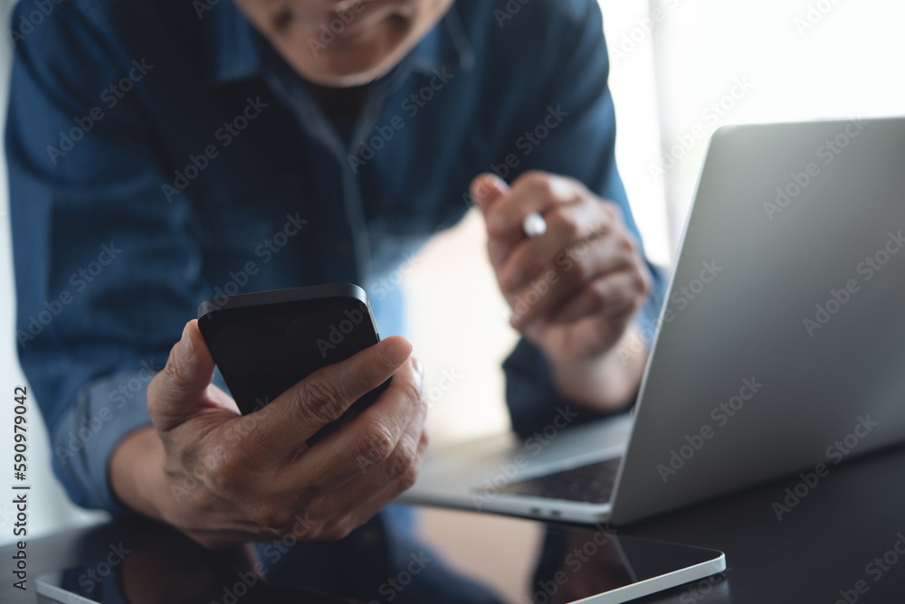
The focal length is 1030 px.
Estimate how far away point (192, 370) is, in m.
0.443
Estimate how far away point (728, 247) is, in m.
0.454
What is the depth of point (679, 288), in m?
0.449
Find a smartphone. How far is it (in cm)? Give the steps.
Location: (287, 341)
Edges: (207, 346), (379, 334)
Size in pixels = sqrt((379 - 207)^2 + (346 - 334)^2) = 172 px
Actual size: about 7.2 cm
Distance = focal length * actual size / size in pixels = 1030 * 7.2 / 172 = 43.1 cm
